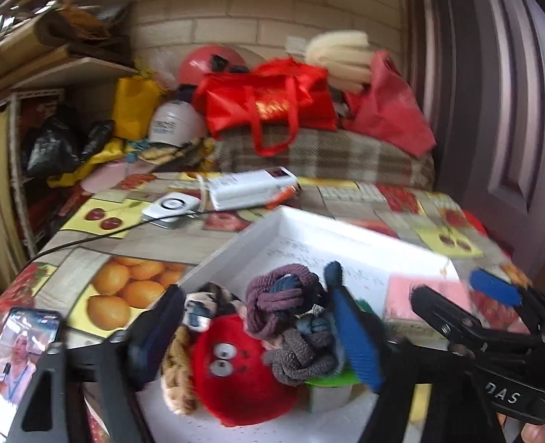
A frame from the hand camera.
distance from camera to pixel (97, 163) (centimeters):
65.4
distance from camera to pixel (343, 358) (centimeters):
9.1
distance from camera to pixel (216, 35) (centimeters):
75.0
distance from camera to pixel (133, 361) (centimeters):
5.7
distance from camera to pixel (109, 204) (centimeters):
34.7
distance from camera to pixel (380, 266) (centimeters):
28.1
